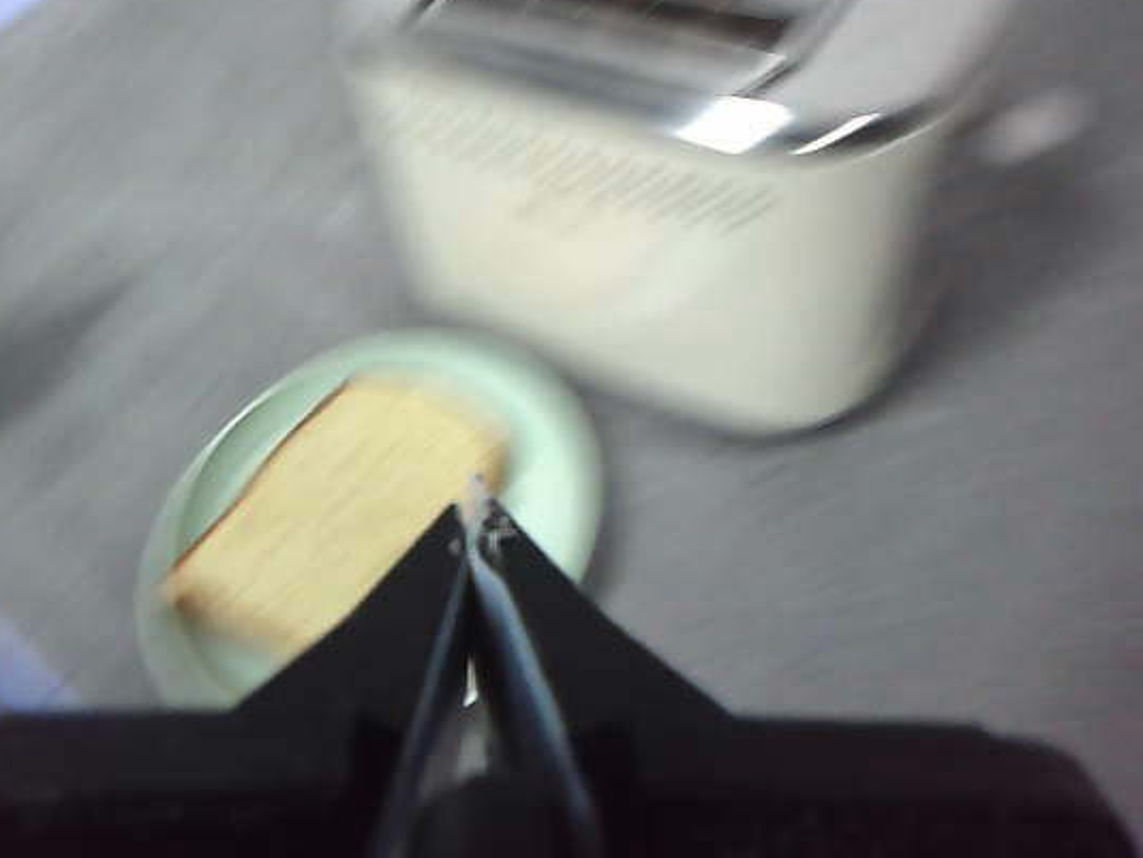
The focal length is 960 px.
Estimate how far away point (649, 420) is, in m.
0.47
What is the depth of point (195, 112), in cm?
71.7
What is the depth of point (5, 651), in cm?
45.5
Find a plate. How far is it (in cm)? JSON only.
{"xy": [551, 493], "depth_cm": 44.7}
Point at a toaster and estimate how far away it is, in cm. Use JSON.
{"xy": [664, 182], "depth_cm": 34.6}
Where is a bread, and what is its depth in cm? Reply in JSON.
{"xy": [388, 450], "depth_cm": 46.7}
